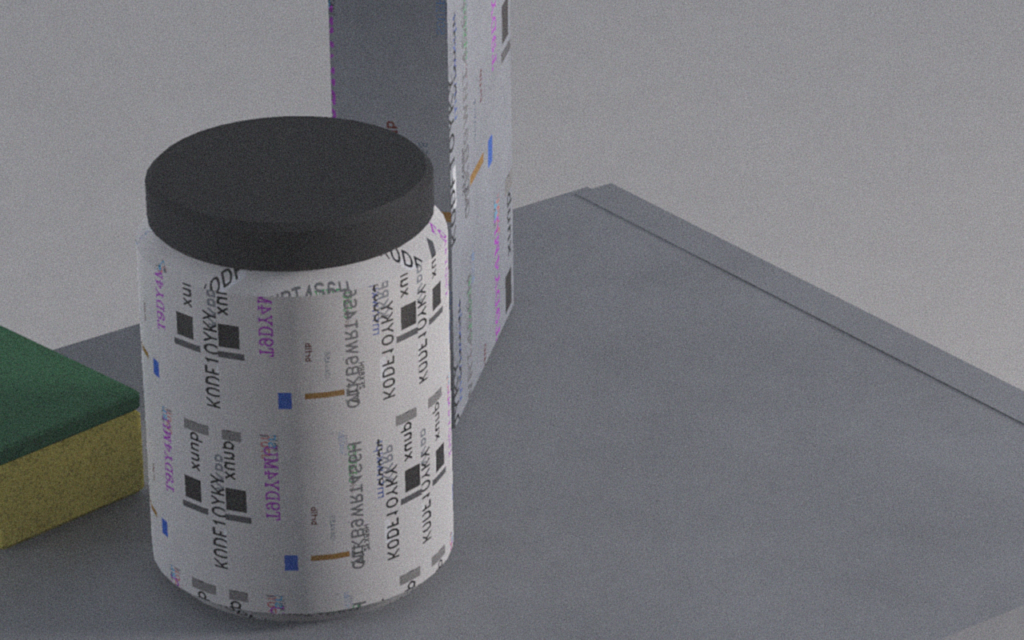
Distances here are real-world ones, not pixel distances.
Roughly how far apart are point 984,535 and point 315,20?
51.16 inches

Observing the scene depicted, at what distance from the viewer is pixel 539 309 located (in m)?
1.359

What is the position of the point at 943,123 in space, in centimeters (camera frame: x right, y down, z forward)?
(24.6, -11.2, 229.7)

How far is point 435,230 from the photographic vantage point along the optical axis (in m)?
1.150

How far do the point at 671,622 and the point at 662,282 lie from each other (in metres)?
0.236

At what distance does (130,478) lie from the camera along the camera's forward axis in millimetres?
1234

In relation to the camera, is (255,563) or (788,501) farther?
(788,501)

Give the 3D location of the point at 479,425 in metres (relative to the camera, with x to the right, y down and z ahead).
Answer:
(-0.010, 0.033, 1.280)

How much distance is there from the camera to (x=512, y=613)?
3.837 ft

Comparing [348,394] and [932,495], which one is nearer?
[348,394]

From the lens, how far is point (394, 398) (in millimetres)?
1142

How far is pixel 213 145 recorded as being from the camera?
116.4 cm

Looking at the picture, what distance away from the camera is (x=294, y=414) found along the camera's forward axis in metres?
1.131

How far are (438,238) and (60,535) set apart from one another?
0.160 meters

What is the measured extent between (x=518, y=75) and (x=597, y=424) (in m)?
1.106

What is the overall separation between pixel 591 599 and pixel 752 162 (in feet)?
3.578

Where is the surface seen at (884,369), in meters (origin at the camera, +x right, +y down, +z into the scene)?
(0.121, 0.016, 1.314)

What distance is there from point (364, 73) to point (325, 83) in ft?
3.725

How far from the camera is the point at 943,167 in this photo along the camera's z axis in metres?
2.239

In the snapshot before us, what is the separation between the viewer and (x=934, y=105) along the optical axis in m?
2.322

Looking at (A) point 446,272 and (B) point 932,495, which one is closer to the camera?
(A) point 446,272
